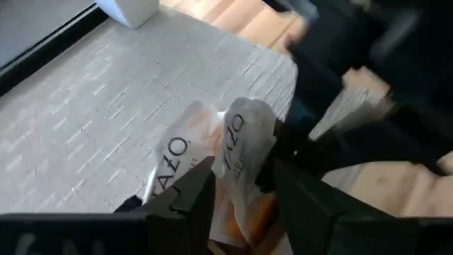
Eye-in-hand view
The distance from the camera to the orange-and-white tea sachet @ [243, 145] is 13 centimeters.
